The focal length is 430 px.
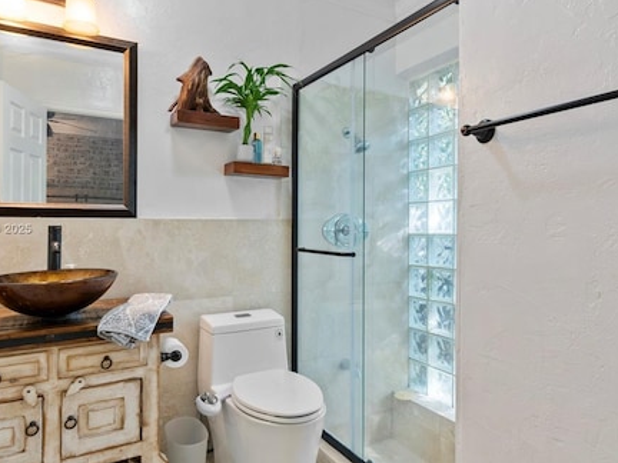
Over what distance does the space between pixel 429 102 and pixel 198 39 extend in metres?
1.18

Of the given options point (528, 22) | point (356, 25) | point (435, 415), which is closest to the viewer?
point (528, 22)

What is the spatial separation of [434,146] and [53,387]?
71.8 inches

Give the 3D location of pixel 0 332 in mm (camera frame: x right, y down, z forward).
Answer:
(-958, 313, 1340)

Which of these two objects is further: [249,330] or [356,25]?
[356,25]

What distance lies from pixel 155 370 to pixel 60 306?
1.28 feet

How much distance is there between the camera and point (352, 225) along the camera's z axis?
209cm

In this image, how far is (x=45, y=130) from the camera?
1.82 metres

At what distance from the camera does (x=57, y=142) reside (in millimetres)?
1838

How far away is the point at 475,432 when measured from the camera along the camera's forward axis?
1.08 meters

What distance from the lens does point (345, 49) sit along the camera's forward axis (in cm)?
254

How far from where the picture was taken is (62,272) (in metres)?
1.70

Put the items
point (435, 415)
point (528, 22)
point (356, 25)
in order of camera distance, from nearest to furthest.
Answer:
1. point (528, 22)
2. point (435, 415)
3. point (356, 25)

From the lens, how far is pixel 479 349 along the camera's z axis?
1065 millimetres

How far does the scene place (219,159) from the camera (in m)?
2.17

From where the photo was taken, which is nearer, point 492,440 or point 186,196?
point 492,440

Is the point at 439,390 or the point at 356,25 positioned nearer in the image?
the point at 439,390

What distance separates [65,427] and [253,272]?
1.08m

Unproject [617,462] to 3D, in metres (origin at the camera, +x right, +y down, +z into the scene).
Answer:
(0.56, 0.42, 0.80)

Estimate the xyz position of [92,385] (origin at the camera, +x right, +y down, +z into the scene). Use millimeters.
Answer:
(-726, 514, 1448)

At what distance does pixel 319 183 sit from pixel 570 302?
59.0 inches

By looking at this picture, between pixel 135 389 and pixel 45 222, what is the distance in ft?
2.68

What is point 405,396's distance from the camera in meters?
2.15
